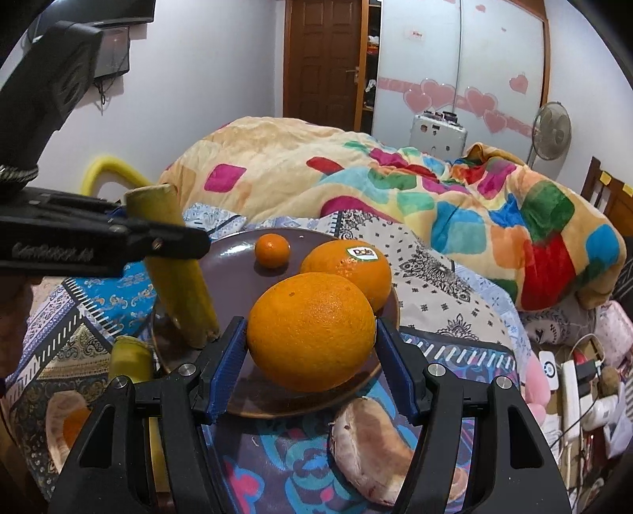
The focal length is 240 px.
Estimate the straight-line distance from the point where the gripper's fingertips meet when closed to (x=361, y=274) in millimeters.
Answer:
46

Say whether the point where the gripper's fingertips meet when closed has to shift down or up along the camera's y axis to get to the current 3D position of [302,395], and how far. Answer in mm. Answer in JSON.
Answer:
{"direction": "down", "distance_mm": 39}

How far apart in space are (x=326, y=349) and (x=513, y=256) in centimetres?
44.1

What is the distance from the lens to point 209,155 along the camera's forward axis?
571mm

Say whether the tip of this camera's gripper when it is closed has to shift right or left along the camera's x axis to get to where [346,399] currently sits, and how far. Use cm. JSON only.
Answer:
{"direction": "right", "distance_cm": 2.2}

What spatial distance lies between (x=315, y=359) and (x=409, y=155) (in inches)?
36.16

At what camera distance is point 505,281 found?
0.323 m

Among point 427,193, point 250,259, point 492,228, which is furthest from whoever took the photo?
point 427,193

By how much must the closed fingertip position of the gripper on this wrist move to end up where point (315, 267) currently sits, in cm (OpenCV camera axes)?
(0.3, -3.3, 3.2)

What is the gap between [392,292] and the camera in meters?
0.184

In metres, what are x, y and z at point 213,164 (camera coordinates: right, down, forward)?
(-0.234, -0.240, 0.535)

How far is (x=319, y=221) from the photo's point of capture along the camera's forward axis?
0.372 meters

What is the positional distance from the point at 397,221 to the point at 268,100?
2466 millimetres

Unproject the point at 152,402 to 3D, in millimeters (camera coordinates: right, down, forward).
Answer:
(-50, 45, 57)

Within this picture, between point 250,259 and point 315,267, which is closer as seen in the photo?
point 315,267

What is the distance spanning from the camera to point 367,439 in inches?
4.02

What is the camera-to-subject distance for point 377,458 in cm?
9.2

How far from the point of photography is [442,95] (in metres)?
1.282

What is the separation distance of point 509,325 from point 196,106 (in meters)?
1.890

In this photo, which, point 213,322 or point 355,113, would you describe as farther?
point 355,113

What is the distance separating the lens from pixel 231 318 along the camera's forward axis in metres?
0.182

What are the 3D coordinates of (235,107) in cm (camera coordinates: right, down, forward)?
(-62.1, -130.2, 169.8)

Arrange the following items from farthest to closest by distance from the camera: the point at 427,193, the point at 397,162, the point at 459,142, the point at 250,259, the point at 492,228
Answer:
the point at 459,142 → the point at 397,162 → the point at 427,193 → the point at 492,228 → the point at 250,259

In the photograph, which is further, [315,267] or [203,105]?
[203,105]

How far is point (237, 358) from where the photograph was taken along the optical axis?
9.3 centimetres

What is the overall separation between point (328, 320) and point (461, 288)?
0.665ft

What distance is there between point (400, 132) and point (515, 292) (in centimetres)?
167.3
